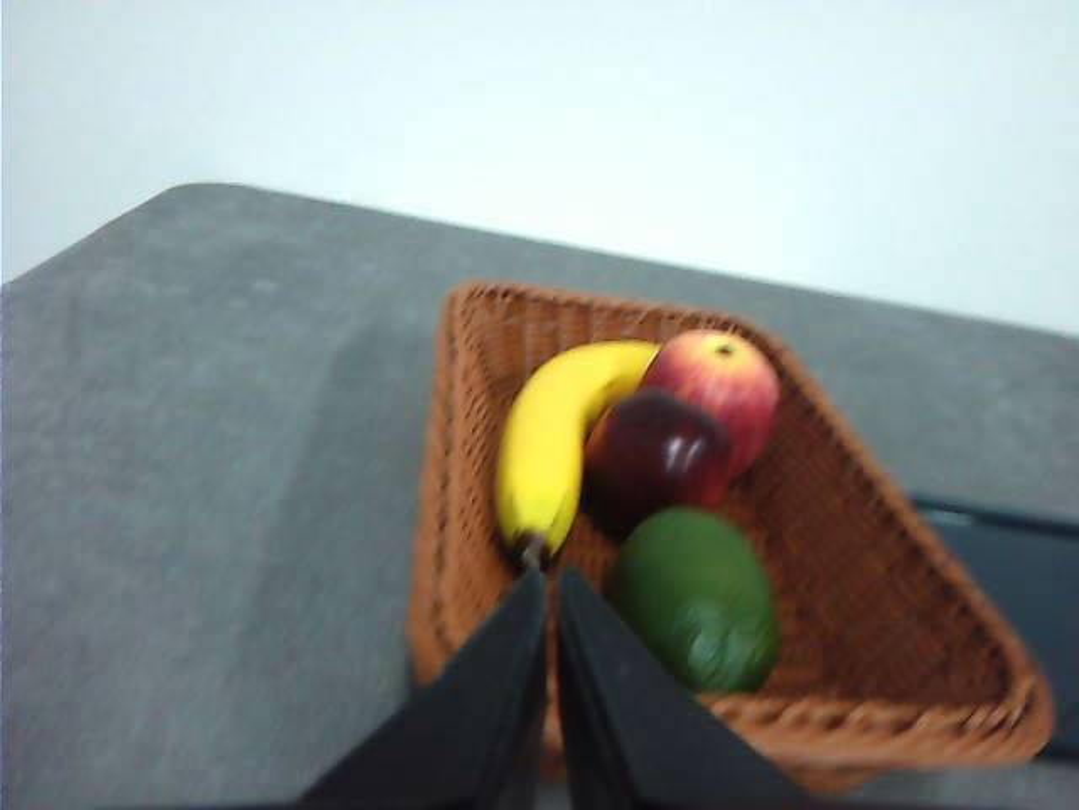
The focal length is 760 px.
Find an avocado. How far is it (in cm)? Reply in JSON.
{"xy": [695, 598], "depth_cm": 24.3}
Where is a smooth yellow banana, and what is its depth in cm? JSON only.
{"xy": [548, 436], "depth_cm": 32.5}
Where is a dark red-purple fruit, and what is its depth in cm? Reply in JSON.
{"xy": [658, 458], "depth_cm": 31.0}
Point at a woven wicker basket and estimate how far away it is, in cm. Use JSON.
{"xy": [877, 642], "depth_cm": 28.2}
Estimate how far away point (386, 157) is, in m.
0.692
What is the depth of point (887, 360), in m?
0.624
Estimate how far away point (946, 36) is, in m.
0.642
